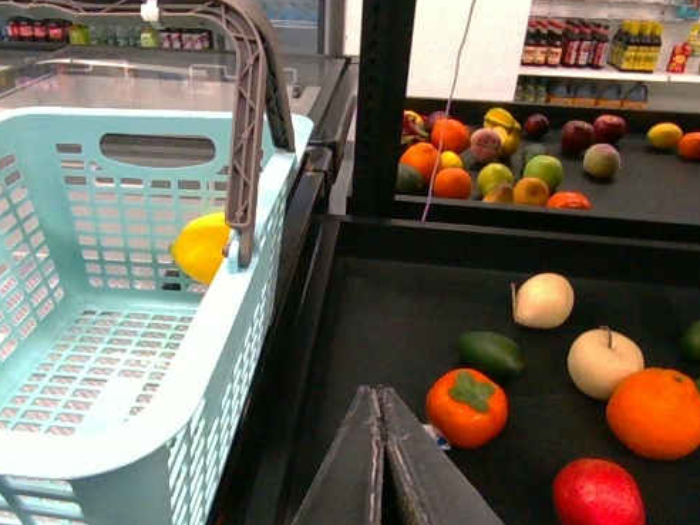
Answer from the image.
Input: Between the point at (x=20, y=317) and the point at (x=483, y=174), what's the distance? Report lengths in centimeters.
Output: roughly 94.8 centimeters
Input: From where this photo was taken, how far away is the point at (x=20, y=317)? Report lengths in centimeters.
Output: 46.8 centimeters.
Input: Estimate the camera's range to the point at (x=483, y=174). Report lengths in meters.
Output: 1.201 meters.
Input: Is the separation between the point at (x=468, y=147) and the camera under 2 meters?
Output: yes
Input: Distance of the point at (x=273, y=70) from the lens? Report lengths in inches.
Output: It's roughly 11.8 inches from the lens.
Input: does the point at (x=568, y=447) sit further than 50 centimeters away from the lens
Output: yes
